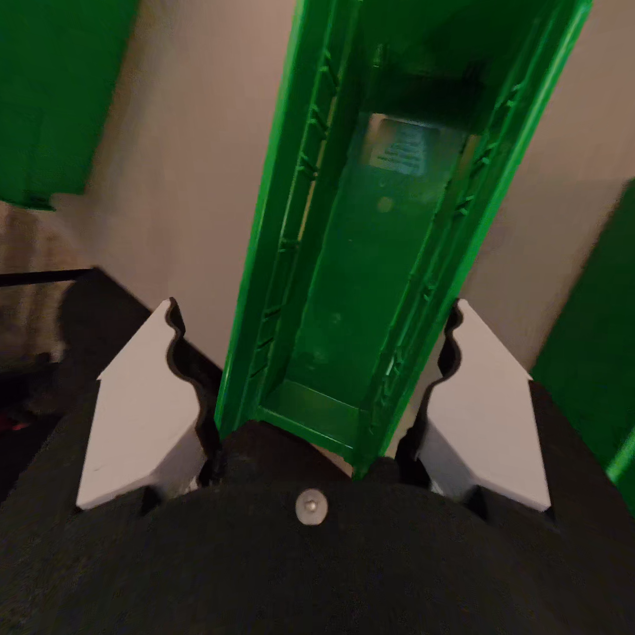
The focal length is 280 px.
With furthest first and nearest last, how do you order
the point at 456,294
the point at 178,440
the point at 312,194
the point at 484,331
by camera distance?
1. the point at 312,194
2. the point at 456,294
3. the point at 484,331
4. the point at 178,440

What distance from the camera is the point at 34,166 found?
232 millimetres

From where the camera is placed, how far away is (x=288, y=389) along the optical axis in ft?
0.785

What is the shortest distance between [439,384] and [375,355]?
143mm

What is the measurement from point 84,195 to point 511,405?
15.64 inches

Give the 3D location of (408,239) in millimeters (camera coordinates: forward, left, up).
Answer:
(195, -64, 55)

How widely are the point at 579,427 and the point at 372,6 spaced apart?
241 millimetres

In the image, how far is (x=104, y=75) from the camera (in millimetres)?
237

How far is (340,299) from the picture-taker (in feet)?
0.719

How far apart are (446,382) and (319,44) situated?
6.12 inches

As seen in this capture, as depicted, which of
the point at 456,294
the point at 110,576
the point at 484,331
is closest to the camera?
the point at 110,576

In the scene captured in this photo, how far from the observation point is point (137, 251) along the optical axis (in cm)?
28.8

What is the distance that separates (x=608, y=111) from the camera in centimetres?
17.1

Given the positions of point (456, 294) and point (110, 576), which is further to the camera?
point (456, 294)

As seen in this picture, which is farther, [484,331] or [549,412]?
[484,331]

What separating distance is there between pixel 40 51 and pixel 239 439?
1.213ft

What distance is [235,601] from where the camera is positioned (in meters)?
0.039

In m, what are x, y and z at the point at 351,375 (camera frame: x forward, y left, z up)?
(0.230, -0.028, -0.048)

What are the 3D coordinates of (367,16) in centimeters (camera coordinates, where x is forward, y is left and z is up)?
(14.2, -2.6, 15.6)

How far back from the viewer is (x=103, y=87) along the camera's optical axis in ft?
0.792

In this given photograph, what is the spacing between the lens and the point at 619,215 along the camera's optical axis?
0.562 ft

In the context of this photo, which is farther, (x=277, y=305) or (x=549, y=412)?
(x=277, y=305)

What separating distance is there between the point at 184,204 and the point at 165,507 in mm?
274
